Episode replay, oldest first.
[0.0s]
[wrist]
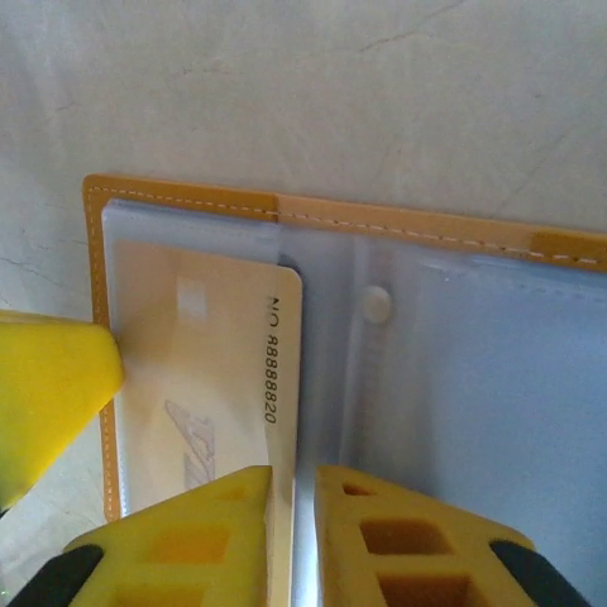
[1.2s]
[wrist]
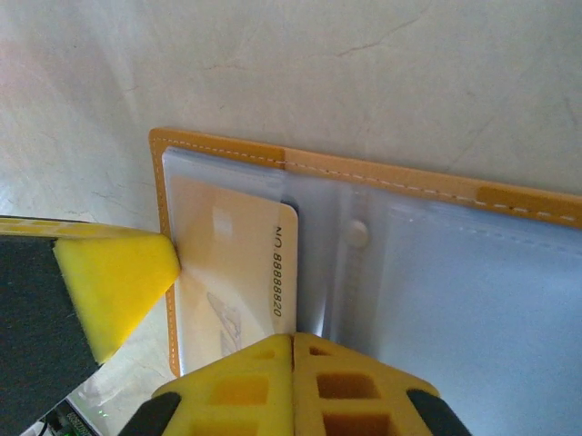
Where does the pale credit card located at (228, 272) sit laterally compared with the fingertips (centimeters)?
2.0 centimeters to the left.

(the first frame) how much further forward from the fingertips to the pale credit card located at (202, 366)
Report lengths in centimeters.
2.7 centimeters.

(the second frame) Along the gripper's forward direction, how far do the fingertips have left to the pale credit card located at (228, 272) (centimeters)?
2.7 centimeters.

